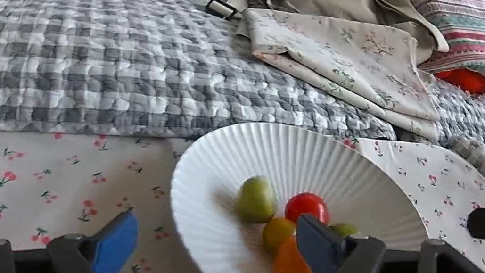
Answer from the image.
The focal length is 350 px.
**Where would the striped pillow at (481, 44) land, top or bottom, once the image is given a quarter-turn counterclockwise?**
top

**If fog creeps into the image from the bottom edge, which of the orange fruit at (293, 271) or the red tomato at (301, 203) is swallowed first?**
the orange fruit

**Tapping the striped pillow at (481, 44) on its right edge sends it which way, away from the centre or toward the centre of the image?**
toward the centre

